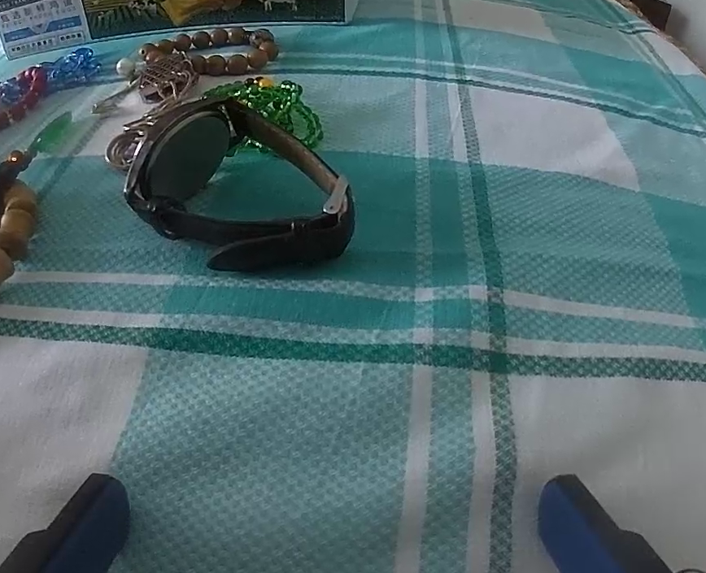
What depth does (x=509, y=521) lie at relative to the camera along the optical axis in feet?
0.34

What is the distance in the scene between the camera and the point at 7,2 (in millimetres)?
263

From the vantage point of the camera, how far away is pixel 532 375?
0.13m

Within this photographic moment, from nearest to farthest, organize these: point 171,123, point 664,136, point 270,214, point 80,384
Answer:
point 80,384
point 171,123
point 270,214
point 664,136

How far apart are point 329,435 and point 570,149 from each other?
0.17m

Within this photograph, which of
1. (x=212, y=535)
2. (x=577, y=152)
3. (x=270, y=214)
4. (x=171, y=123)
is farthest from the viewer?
(x=577, y=152)

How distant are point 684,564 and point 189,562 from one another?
0.12 metres

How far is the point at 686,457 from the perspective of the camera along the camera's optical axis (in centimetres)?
11.5

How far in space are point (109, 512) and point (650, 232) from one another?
20.5 centimetres

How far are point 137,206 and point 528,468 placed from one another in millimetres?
137

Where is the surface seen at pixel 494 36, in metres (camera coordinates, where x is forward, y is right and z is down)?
(0.301, 0.097, -0.172)

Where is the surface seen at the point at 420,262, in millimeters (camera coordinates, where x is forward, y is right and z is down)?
(158, 21, -8)

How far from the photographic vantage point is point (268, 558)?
9.8 cm

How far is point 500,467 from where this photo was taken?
11.4 centimetres

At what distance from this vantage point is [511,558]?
99 millimetres

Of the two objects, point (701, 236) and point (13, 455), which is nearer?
point (13, 455)

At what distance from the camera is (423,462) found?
11.5cm

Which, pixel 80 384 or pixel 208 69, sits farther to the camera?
pixel 208 69

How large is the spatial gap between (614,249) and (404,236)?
8.0 cm

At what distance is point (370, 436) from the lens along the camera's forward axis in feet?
0.39

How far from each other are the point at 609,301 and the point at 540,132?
0.335 ft

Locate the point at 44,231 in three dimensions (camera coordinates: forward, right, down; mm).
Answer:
(165, -118, -24)
